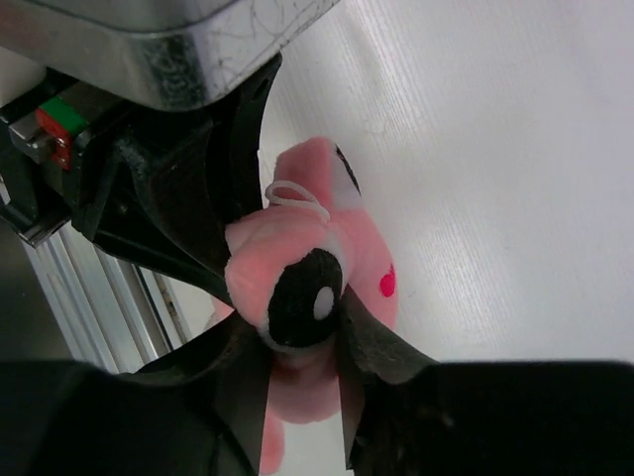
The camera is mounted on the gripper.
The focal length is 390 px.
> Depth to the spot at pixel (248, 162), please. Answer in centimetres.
13.9 cm.
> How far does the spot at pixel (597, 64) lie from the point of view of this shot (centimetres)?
27.8 cm.
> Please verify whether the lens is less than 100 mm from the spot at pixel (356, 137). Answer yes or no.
No.
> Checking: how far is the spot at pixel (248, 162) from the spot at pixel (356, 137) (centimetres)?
19.1 cm.
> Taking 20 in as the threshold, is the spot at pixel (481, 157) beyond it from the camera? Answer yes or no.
No.
